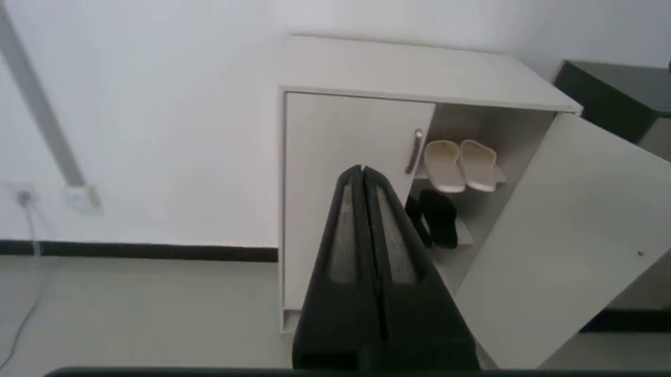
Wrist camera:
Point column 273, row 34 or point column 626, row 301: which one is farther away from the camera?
point column 626, row 301
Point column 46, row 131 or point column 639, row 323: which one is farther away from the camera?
point column 639, row 323
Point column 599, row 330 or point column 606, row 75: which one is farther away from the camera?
point column 599, row 330
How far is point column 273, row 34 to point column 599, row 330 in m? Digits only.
1.245
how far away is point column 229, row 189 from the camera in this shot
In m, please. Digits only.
0.905
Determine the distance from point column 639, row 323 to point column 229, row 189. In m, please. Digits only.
1.281
